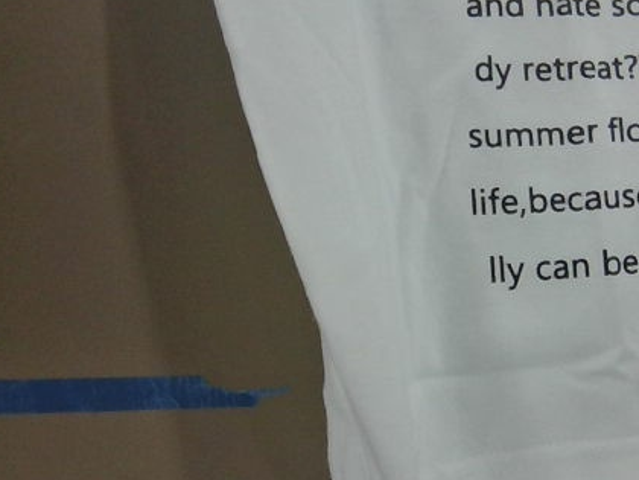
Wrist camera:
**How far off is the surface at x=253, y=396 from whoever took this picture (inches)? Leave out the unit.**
8.8

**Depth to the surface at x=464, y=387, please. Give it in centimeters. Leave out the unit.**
22.7

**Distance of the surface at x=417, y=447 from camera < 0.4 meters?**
Yep

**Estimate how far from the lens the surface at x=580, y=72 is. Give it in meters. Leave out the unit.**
0.235

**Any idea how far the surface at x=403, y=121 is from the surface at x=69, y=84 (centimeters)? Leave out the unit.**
10.5

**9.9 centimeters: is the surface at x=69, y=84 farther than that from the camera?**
Yep

